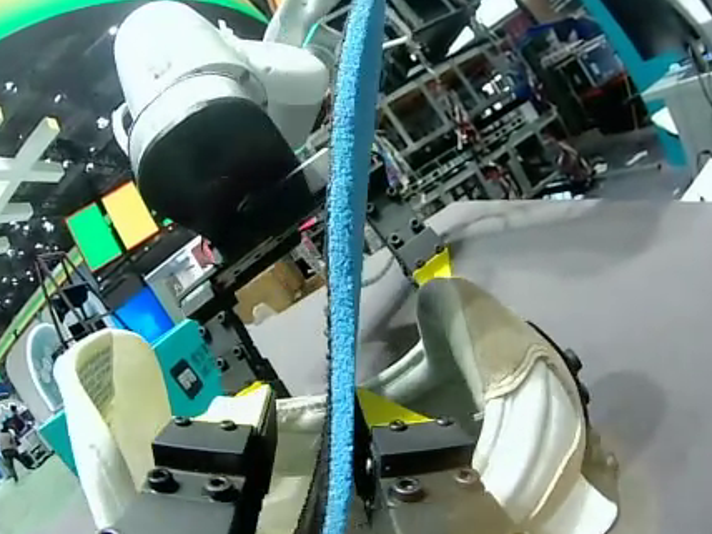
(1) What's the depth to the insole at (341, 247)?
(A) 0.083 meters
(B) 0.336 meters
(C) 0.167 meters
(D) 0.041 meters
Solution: A
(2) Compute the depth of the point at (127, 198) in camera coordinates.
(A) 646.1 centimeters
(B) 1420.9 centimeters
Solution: A
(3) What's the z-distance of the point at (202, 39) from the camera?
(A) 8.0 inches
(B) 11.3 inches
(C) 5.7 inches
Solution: A
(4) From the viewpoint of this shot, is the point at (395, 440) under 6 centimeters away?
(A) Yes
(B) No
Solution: B
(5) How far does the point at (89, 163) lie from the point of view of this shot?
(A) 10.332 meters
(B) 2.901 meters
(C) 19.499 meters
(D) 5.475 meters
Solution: D
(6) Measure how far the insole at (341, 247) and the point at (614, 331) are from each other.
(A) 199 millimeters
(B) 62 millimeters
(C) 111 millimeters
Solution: A
